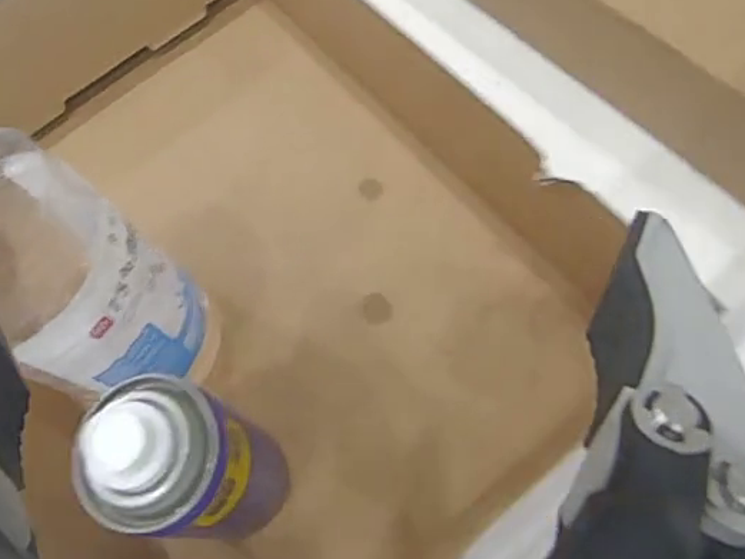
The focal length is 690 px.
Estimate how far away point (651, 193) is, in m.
0.295
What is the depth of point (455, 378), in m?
0.274
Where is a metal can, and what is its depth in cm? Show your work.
Pixel: (163, 462)
Edges: (178, 536), (184, 380)
Size in pixels = √((184 - 178)² + (536 - 380)²) = 156 px
True size ≈ 4.2 cm
Depth = focal length × true size / size in pixels = 690 × 4.2 / 156 = 18.6 cm
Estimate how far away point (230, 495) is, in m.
0.206
